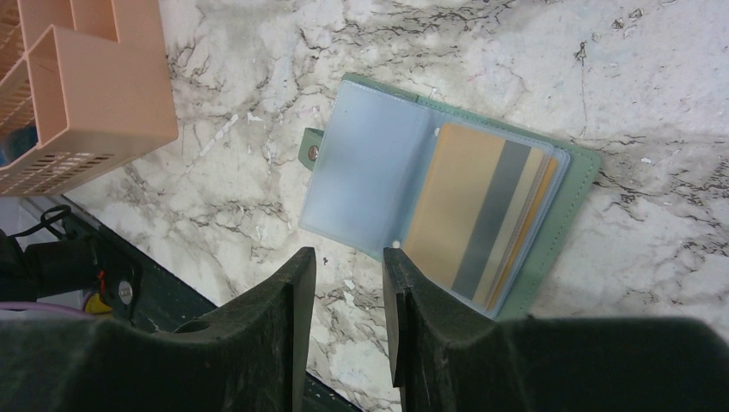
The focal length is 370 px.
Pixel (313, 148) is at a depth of 24.2 cm.
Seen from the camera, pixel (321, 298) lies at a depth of 27.3 cm.
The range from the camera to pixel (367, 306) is 25.1 cm.
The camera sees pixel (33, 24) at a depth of 32.0 cm.
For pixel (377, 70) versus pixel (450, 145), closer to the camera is pixel (450, 145).
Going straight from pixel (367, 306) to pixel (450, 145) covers 12.1 cm.
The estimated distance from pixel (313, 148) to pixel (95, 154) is 25.3 cm.
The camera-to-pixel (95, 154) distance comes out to 35.5 cm.
